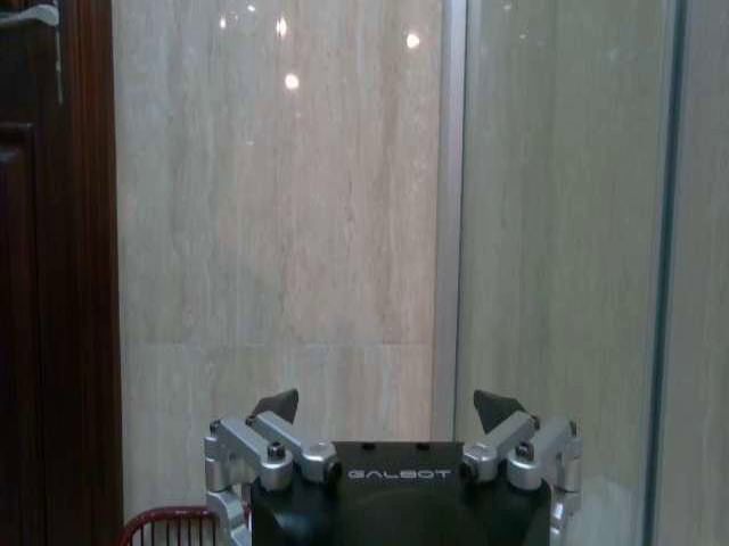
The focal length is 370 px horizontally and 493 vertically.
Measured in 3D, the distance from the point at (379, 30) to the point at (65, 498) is 822 mm.
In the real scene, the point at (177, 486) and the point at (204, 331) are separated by 190 mm, point to point.
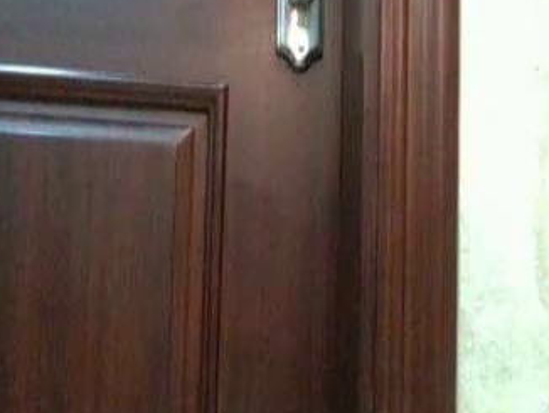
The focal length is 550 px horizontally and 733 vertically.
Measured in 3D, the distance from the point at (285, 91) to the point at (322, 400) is 226 mm.
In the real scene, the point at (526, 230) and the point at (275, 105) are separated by 244 mm, point to point.
